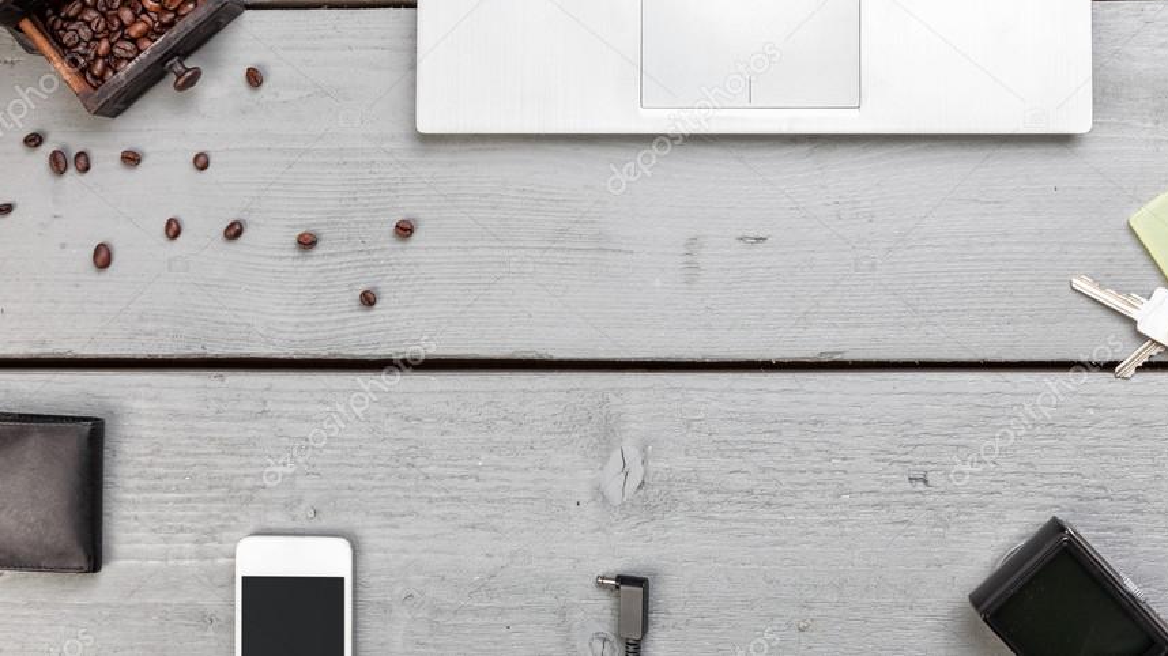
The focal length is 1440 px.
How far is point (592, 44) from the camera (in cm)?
69.3
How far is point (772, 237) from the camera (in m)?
0.714
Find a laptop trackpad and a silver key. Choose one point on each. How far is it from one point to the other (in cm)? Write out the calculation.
Laptop trackpad: at (752, 33), depth ≈ 69.3 cm
Silver key: at (1152, 321), depth ≈ 70.0 cm
Difference in the image plane ≈ 24.0 cm
Depth difference = 70.0 - 69.3 = 0.7 cm
Straight-line distance = √(difference in the image plane² + depth difference²) = √(24.0² + 0.7²) = 24.0 cm
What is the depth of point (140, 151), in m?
0.727
